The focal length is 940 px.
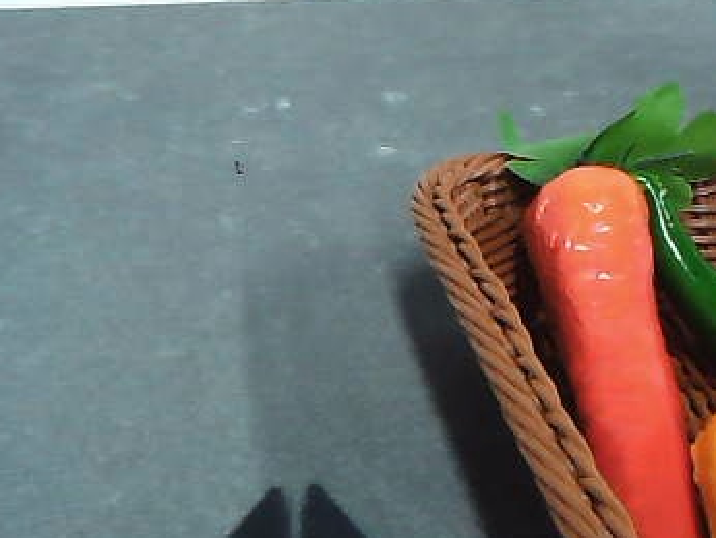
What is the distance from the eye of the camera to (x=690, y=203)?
34.8 centimetres

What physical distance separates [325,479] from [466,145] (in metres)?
0.259

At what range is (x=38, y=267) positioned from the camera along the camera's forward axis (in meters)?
0.392

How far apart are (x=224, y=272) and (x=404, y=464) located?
0.435 ft

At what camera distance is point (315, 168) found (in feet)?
1.576

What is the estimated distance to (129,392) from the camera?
1.070 feet

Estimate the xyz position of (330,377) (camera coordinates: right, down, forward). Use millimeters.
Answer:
(-10, 39, 337)

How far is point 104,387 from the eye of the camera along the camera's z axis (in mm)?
328

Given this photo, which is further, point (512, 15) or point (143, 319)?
point (512, 15)

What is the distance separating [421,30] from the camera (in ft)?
2.205

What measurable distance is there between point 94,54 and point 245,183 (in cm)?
22.2

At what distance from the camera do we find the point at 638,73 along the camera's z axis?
601mm

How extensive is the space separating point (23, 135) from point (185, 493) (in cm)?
29.1

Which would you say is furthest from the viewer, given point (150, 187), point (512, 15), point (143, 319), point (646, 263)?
point (512, 15)

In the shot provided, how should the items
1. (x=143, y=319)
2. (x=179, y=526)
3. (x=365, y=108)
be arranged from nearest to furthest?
(x=179, y=526) → (x=143, y=319) → (x=365, y=108)

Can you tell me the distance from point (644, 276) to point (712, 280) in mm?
35

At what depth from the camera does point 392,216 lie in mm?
439

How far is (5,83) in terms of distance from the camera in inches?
22.60

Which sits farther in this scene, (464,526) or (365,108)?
(365,108)

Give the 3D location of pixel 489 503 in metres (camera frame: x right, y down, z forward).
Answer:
(0.040, 0.071, 0.287)

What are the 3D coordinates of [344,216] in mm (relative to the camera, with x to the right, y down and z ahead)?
(-6, -25, 438)

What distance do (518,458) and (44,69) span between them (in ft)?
1.416

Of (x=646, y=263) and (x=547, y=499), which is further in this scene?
(x=646, y=263)
